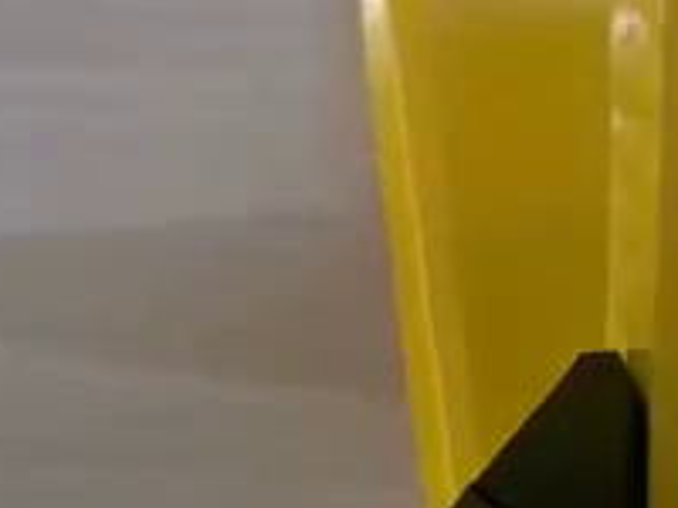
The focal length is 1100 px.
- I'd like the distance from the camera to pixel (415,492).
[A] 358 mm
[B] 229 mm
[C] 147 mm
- B
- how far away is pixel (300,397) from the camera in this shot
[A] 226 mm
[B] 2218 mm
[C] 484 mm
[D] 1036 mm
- A
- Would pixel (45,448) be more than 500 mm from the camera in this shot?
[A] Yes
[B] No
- B
